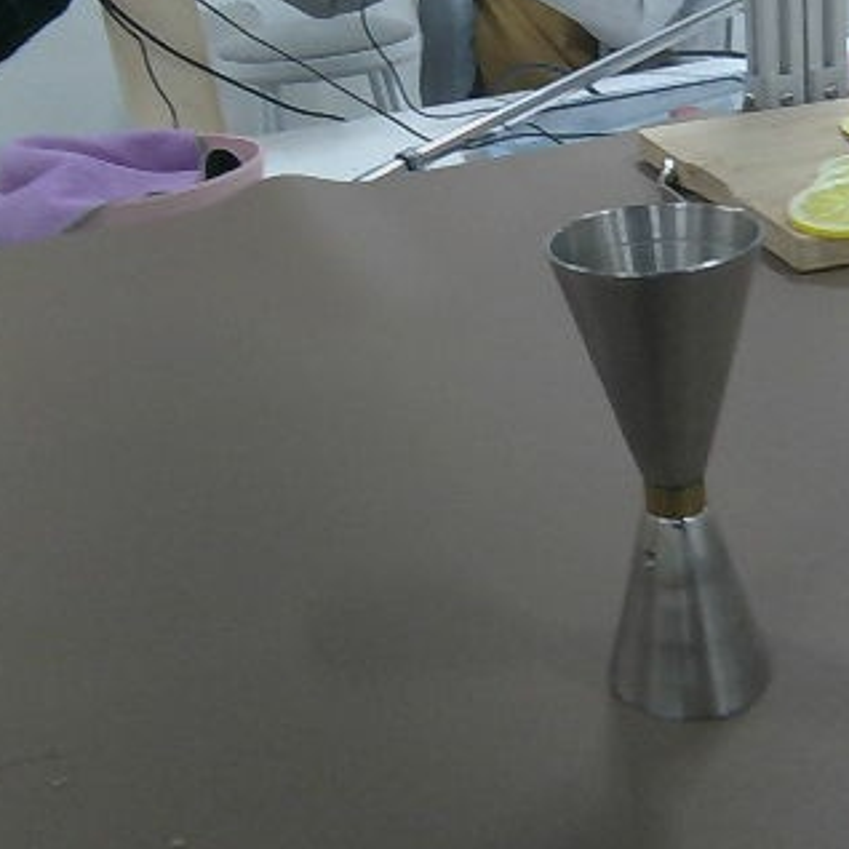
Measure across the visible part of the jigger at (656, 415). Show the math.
Physical span ≈ 12.2 cm
Opposite edges: (653, 207), (662, 716)
Span in the image = √((662 − 653)² + (716 − 207)²) = 509 px
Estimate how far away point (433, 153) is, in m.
1.122
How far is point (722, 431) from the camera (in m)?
0.435
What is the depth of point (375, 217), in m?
0.706
